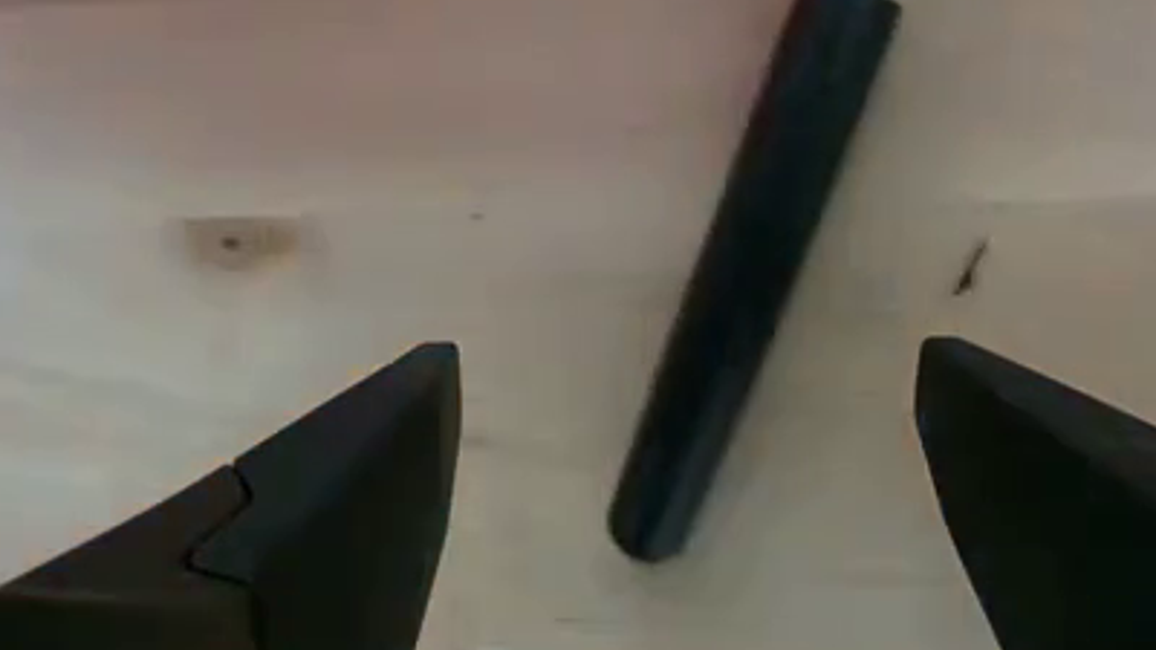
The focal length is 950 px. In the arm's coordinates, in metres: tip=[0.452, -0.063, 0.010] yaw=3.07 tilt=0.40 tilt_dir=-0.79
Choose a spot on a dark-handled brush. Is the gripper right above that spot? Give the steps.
Dark-handled brush: at (784, 238)
Spot straight below the gripper: (723, 374)
Error right in the image ≈ 0.007 m
Error up in the image ≈ 0.017 m
Image right, in the arm's axes = (cos(yaw), sin(yaw)) = (cos(3.07), sin(3.07)) = (-0.997, 0.072)
Image up, in the arm's axes = (-sin(yaw), cos(yaw)) = (-0.072, -0.997)
Move = error right * image right + error up * image up = 0.007 * (-0.997, 0.072) + 0.017 * (-0.072, -0.997) = (-0.008, -0.016) m
Goal = tip + move = (0.452, -0.063) + (-0.008, -0.016) = (0.444, -0.079) m
Distance to move = sqrt((-0.008)^2 + (-0.016)^2) = 0.018 m
Lined up (within 0.02 m)? 0.018 < 0.02, so yes
